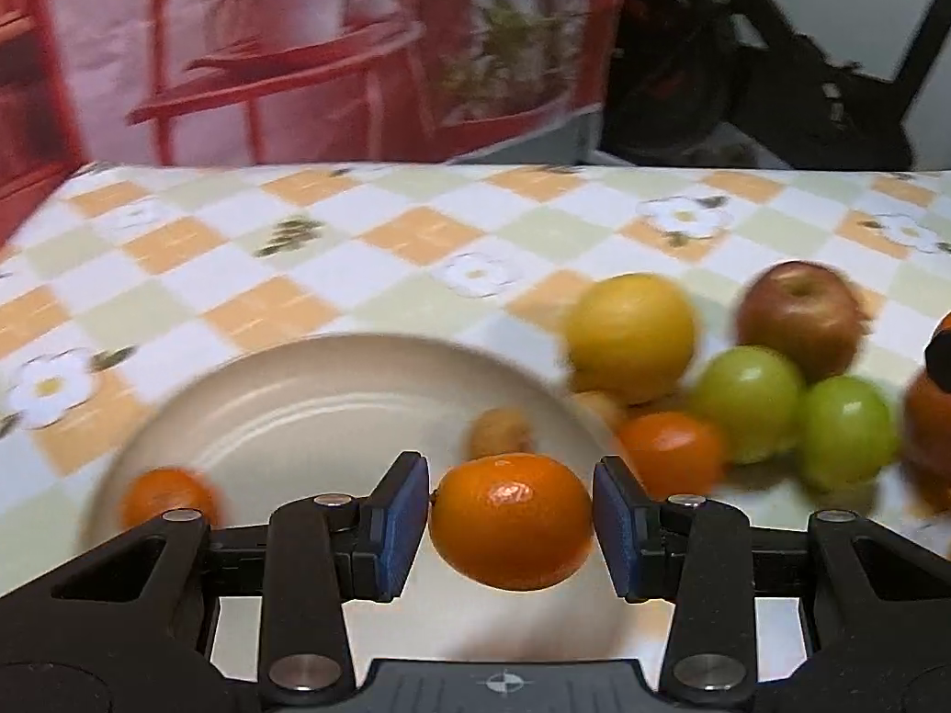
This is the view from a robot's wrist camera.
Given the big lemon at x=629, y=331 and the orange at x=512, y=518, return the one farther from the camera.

big lemon

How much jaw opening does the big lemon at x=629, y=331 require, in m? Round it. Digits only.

0.05

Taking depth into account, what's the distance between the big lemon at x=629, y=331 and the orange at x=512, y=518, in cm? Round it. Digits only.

14

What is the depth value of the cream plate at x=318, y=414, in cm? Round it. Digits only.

27

